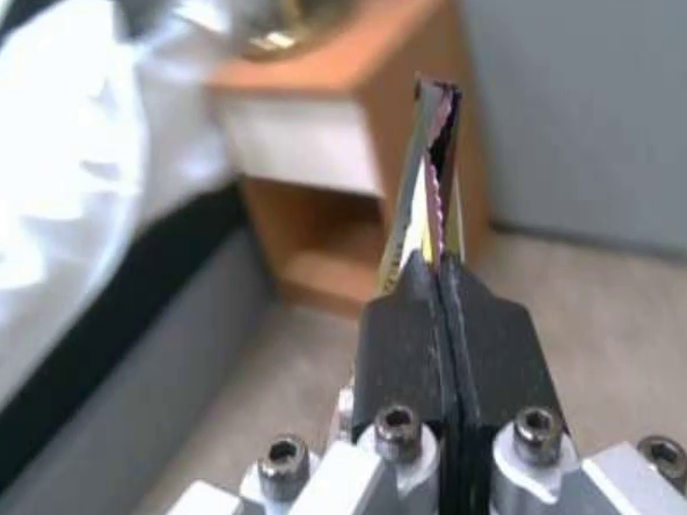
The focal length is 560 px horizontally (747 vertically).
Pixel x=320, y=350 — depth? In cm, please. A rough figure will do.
132 centimeters
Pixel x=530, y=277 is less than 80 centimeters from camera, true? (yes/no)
no
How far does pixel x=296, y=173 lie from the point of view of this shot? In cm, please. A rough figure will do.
117 centimeters
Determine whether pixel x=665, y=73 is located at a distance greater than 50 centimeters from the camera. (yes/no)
yes
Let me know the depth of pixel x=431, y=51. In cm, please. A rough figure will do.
110 centimeters
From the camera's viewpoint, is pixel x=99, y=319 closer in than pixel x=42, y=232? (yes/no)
no
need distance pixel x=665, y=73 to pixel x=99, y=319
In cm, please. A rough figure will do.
110 centimeters
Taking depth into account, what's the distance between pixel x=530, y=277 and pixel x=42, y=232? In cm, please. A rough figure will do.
91 centimeters
